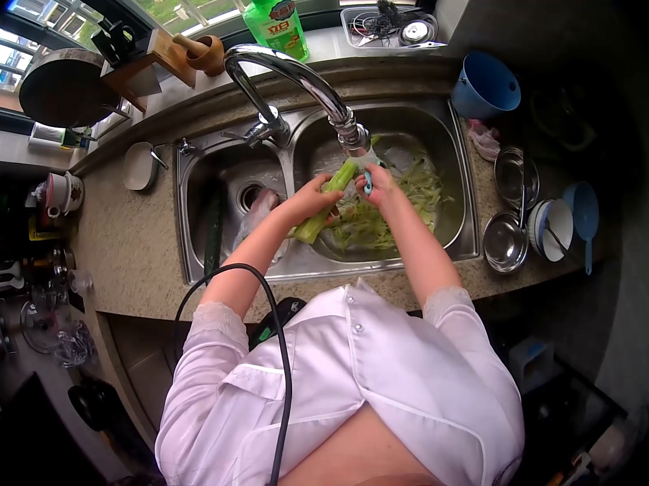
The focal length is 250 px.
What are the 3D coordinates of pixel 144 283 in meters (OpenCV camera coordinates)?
(-0.561, 0.131, 0.629)

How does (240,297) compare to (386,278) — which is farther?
(386,278)

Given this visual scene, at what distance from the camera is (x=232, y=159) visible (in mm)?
782

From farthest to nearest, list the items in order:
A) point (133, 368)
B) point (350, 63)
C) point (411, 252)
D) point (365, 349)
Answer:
point (133, 368) > point (350, 63) > point (411, 252) > point (365, 349)

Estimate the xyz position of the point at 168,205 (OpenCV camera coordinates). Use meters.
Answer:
(-0.438, -0.103, 0.601)

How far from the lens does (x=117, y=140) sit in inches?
21.94

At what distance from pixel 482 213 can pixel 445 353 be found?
1.411 ft

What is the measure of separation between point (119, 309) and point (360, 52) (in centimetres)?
108.2

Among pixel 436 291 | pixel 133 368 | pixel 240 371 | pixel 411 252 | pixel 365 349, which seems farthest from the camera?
pixel 133 368

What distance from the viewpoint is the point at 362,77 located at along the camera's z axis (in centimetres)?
49.4

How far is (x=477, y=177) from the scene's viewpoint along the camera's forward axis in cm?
51.3

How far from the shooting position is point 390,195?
1.460 ft

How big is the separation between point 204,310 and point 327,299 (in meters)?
0.190

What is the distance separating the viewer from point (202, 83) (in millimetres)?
493

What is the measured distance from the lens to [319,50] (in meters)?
0.472

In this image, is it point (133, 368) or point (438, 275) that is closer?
point (438, 275)

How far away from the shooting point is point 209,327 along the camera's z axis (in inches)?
11.65

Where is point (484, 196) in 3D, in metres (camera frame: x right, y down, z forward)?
(0.392, -0.112, 0.514)

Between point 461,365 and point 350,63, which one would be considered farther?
point 350,63

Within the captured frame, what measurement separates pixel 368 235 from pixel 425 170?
273 millimetres

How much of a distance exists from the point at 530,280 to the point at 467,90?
52.1 cm

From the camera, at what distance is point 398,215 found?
1.415ft

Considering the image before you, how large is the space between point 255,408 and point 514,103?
0.683m
